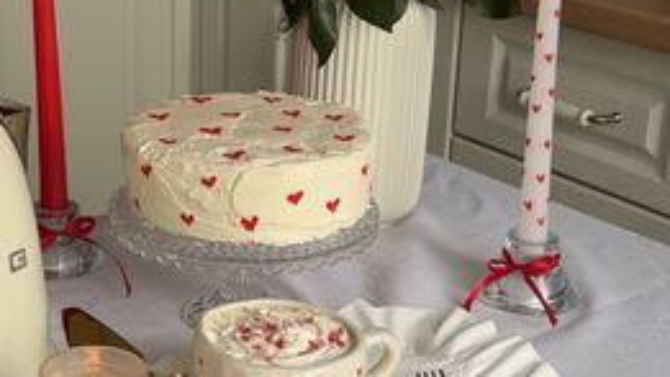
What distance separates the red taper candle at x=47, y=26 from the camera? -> Around 58.5 in.
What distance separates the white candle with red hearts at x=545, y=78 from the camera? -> Around 60.1 in.
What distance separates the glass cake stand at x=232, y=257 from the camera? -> Around 57.0 in.
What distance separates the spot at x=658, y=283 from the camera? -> Around 63.2 in.
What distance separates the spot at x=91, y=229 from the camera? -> Around 65.0 in.
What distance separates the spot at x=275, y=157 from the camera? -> Around 56.8 in.
